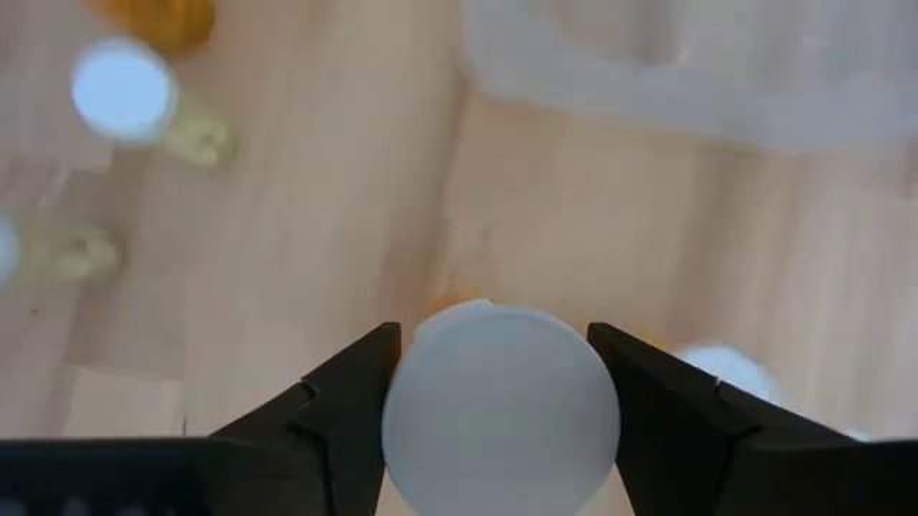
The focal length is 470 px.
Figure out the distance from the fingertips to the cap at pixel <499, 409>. 3.0 centimetres.
